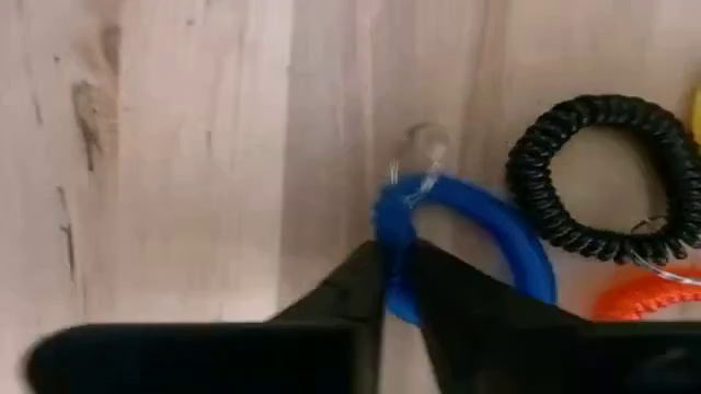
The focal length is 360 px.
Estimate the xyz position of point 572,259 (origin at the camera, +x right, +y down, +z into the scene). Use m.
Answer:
(0.060, 0.017, 0.100)

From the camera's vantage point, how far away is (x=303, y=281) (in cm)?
10.4

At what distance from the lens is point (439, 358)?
3.20 inches

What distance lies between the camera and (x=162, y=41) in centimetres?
10.3

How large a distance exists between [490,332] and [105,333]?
52 millimetres

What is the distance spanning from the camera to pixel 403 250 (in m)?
0.099

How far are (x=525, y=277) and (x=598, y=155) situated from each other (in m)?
0.039

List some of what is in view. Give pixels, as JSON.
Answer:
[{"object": "blue rubbery ring", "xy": [482, 213]}, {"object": "black coiled ring", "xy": [608, 176]}, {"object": "orange ring", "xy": [646, 298]}]

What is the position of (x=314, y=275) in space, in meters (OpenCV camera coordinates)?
(-0.012, 0.022, 0.103)

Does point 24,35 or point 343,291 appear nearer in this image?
point 343,291

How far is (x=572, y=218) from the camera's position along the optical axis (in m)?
0.097

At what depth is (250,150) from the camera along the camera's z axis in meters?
0.103

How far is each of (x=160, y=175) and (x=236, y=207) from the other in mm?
24

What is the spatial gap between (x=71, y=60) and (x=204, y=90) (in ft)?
0.138

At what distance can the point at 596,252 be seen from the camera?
95 millimetres

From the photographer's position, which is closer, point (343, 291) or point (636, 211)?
point (343, 291)

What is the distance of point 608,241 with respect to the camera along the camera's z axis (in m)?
0.094
